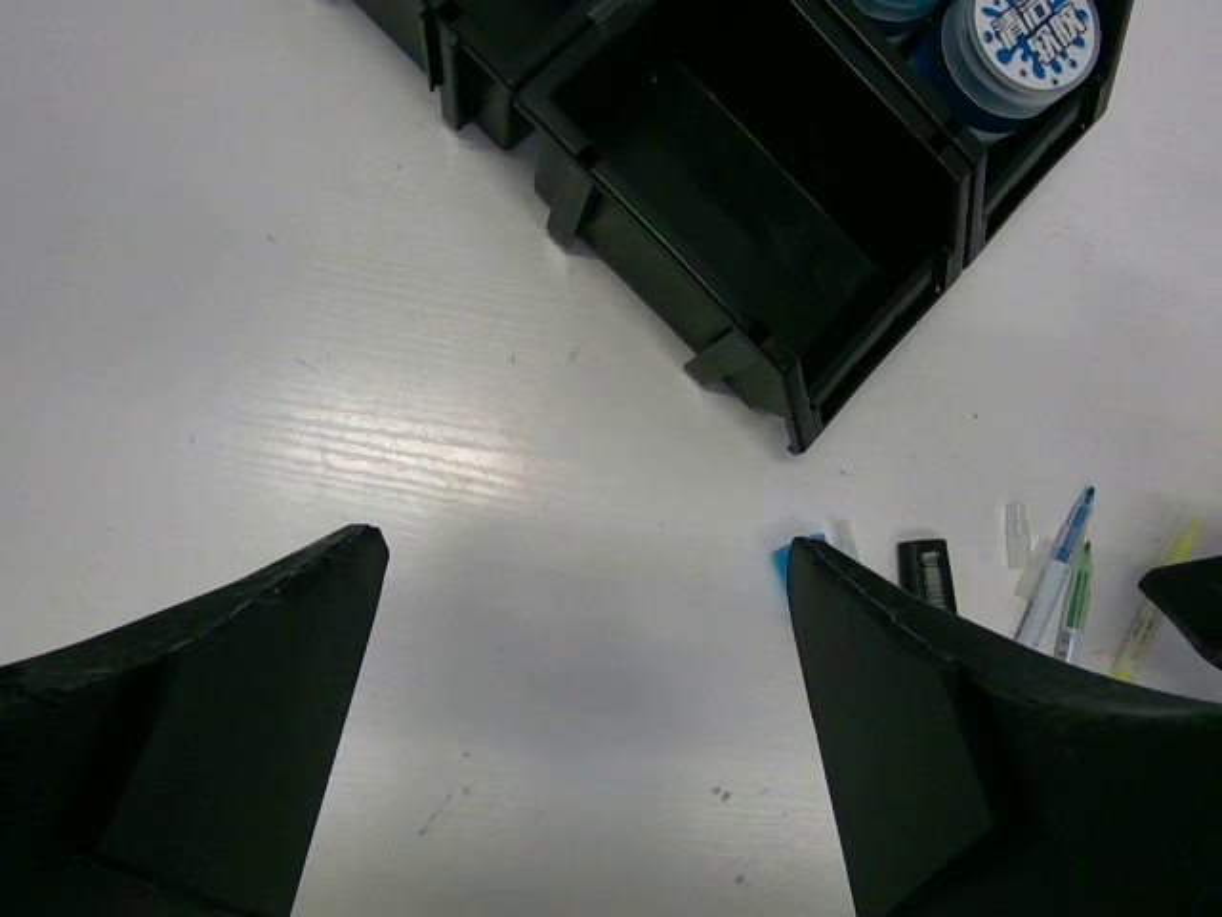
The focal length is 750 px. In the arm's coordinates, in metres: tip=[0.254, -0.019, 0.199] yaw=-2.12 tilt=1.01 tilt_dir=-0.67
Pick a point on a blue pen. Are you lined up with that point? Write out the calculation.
Blue pen: pixel (1033, 625)
Spot straight below the gripper: (518, 549)
Offset right in the picture ≈ 0.258 m
Offset up in the picture ≈ -0.037 m
Picture right, in the arm's axes = (cos(yaw), sin(yaw)) = (cos(-2.12), sin(-2.12)) = (-0.522, -0.853)
Picture up, in the arm's axes = (-sin(yaw), cos(yaw)) = (0.853, -0.522)
Move = offset right · picture right + offset up · picture up = 0.258 · (-0.522, -0.853) + (-0.037) · (0.853, -0.522) = (-0.166, -0.201) m
Goal = tip + move = (0.254, -0.019) + (-0.166, -0.201) = (0.088, -0.220) m
Distance to move = √((-0.166)² + (-0.201)²) = 0.261 m
Lined up (within 0.02 m)? 0.261 ≥ 0.02, so no
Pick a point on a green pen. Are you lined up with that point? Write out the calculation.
Green pen: pixel (1075, 612)
Spot straight below the gripper: (518, 549)
Offset right in the picture ≈ 0.283 m
Offset up in the picture ≈ -0.030 m
Picture right, in the arm's axes = (cos(yaw), sin(yaw)) = (cos(-2.12), sin(-2.12)) = (-0.522, -0.853)
Picture up, in the arm's axes = (-sin(yaw), cos(yaw)) = (0.853, -0.522)
Move = offset right · picture right + offset up · picture up = 0.283 · (-0.522, -0.853) + (-0.030) · (0.853, -0.522) = (-0.173, -0.226) m
Goal = tip + move = (0.254, -0.019) + (-0.173, -0.226) = (0.081, -0.245) m
Distance to move = √((-0.173)² + (-0.226)²) = 0.285 m
Lined up (within 0.02 m)? 0.285 ≥ 0.02, so no
